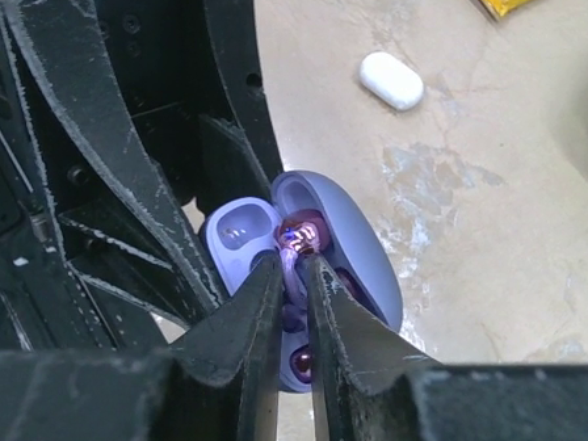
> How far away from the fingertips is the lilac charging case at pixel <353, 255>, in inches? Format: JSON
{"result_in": 0.7}
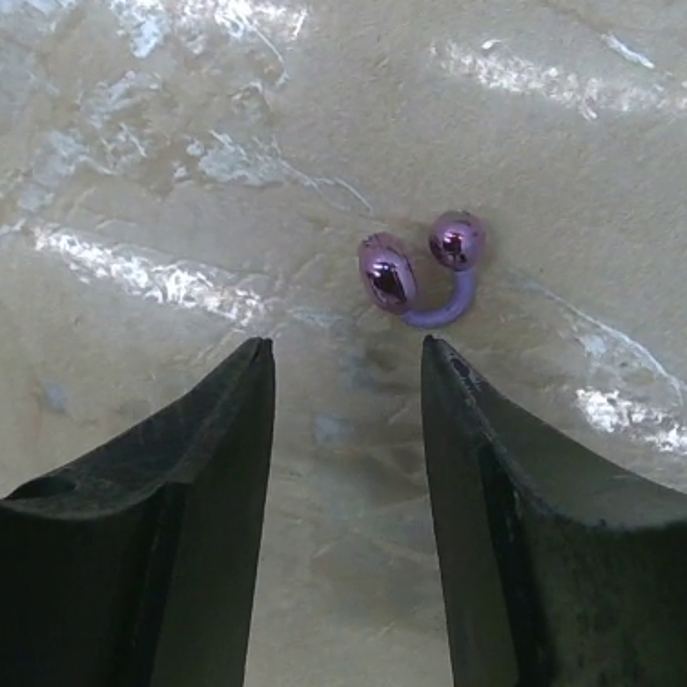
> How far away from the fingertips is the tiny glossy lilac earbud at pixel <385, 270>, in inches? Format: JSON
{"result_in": 1.0}
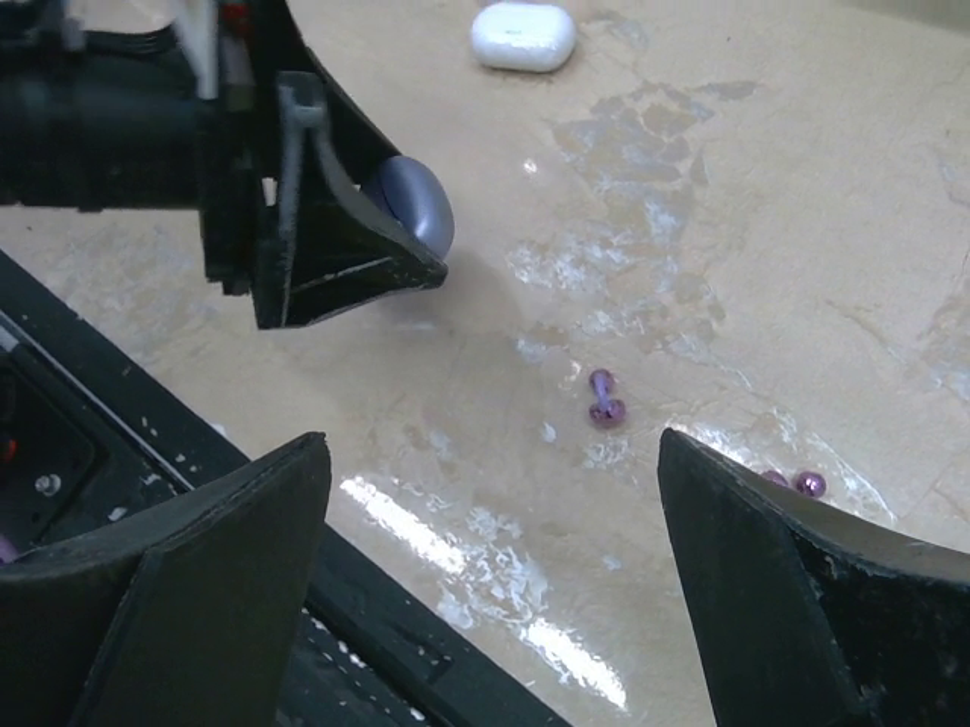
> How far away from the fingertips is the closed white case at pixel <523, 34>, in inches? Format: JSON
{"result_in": 12.0}
